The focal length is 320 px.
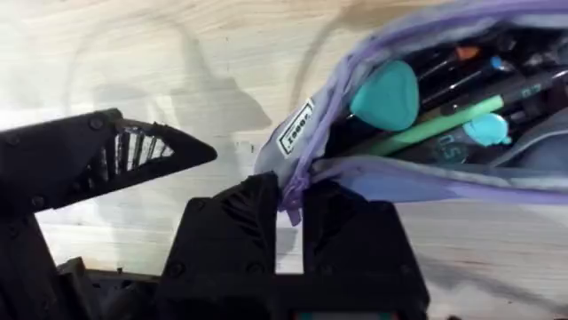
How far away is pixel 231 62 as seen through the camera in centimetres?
25.6

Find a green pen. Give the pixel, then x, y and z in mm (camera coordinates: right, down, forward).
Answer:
[444,120], at (90, -20, 188)

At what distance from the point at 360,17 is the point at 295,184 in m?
0.13

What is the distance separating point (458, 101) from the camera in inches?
7.29

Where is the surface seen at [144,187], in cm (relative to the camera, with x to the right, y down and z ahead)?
(-14.3, 3.2, 32.4)

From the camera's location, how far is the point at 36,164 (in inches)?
5.80

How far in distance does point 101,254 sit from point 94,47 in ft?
0.77

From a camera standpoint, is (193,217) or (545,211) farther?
(545,211)

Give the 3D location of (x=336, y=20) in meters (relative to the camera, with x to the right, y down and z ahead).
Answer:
(0.034, -0.093, 0.225)

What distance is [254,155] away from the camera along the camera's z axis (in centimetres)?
27.8

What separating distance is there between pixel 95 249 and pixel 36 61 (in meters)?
0.21

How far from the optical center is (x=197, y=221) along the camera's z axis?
132 mm

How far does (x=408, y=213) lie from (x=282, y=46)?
0.532 feet

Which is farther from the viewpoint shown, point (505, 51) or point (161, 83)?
point (161, 83)

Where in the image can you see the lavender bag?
[417,173]

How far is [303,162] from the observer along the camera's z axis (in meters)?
0.18

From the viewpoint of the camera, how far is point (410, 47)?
0.614 feet

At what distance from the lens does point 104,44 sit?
28.2 centimetres

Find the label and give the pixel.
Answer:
(298,127)

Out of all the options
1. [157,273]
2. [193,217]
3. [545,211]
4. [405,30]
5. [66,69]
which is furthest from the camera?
[157,273]
